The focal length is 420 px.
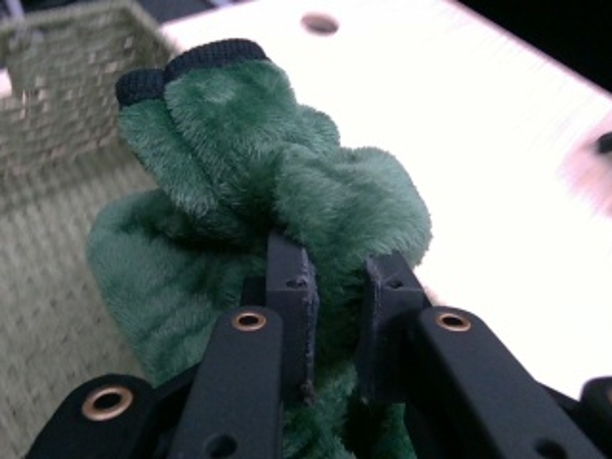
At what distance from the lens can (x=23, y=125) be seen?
28.1 centimetres

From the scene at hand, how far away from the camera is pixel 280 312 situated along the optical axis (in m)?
0.079

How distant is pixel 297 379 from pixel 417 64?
1.708 ft

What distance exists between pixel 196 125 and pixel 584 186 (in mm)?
469

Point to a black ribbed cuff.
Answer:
(199, 65)

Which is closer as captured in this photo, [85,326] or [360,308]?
[360,308]

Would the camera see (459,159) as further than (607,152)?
No

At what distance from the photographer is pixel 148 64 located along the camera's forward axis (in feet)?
0.948

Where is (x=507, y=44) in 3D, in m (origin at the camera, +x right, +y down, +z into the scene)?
(0.288, -0.264, 0.602)

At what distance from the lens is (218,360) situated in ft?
0.202

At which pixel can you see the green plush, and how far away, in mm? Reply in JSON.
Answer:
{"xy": [266, 161], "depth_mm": 108}

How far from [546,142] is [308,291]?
1.638 ft

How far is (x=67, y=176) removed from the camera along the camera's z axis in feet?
1.027

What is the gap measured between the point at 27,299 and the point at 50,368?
0.049 m

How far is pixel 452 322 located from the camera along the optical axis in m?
0.074

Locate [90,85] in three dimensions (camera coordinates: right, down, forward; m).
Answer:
(-0.155, -0.104, 0.292)

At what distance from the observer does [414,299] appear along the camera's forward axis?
0.079 m

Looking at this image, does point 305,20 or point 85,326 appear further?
point 305,20

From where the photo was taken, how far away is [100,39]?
27.3cm
